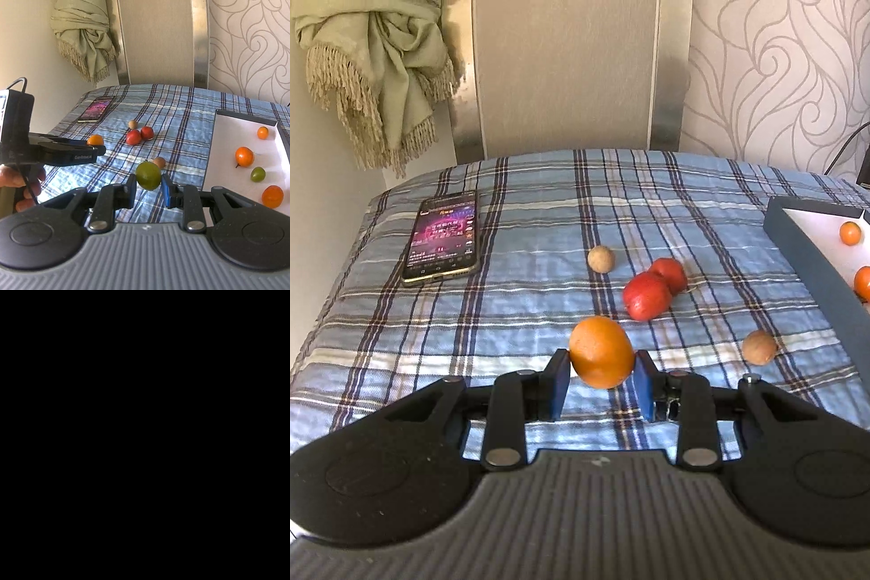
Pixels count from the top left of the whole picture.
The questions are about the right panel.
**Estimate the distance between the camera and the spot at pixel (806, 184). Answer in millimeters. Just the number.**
439

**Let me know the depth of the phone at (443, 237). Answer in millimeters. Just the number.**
319

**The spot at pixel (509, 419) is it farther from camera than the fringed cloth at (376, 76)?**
no

